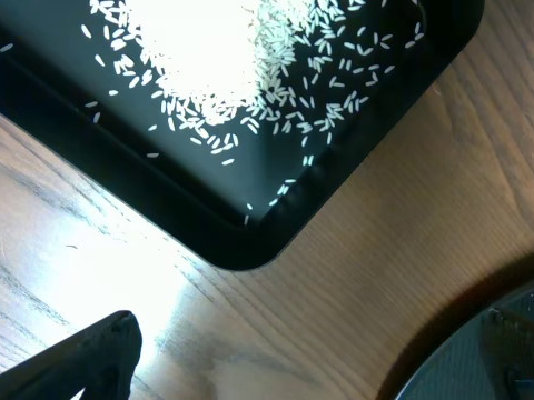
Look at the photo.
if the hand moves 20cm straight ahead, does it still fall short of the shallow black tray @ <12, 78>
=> No.
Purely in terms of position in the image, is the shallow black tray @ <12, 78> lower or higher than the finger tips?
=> In the image, the shallow black tray @ <12, 78> appears higher than the finger tips.
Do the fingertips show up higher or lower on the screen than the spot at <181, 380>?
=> In the shot, the fingertips appear higher than the spot at <181, 380>.
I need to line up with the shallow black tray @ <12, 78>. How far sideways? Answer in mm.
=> Close to 143mm left.
